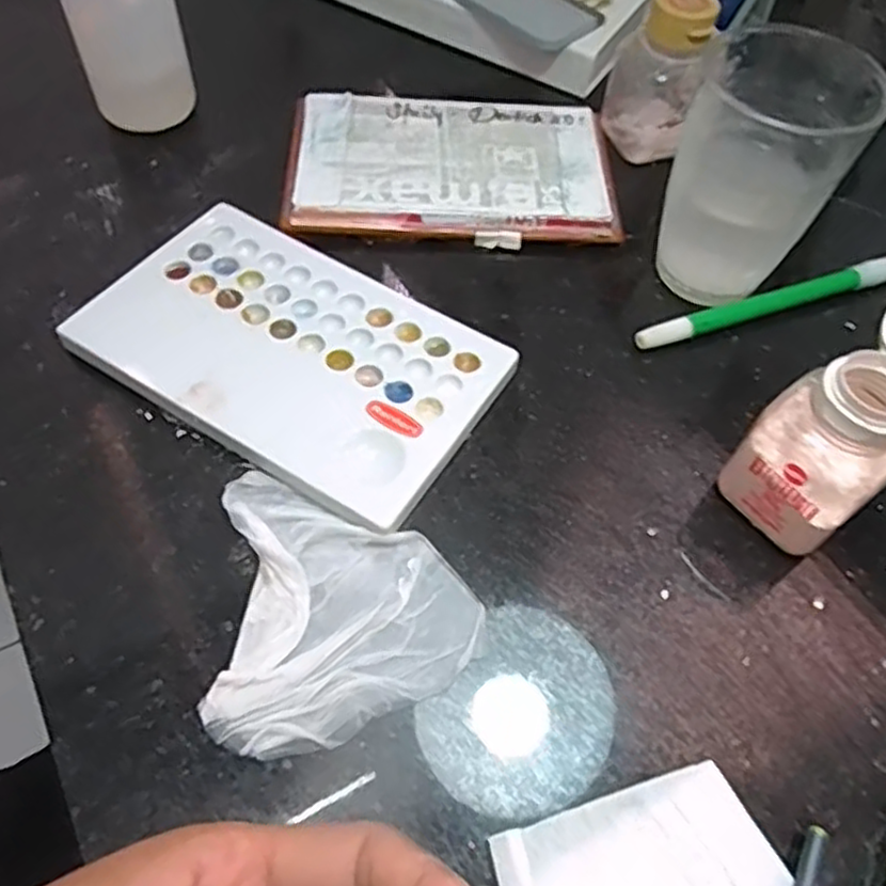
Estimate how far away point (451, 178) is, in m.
0.354
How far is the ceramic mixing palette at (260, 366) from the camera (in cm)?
29.8
